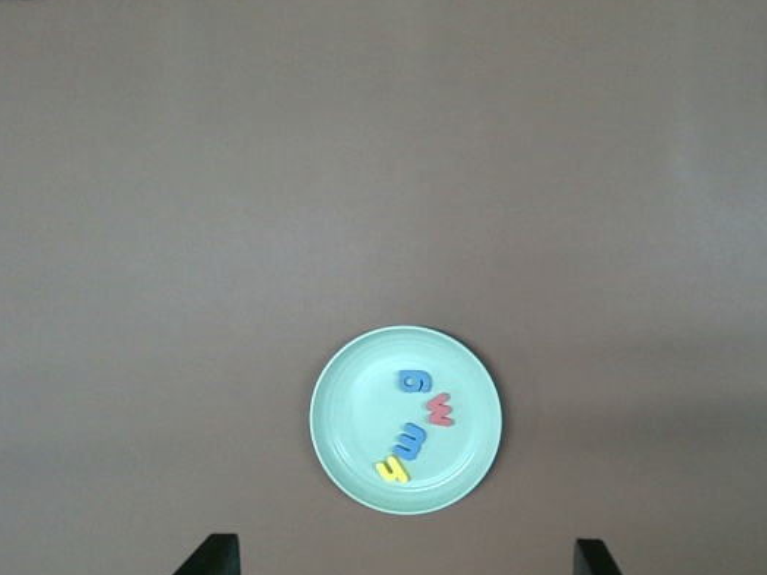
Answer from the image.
Width of the green plate at [359, 400] please.
20.1 centimeters
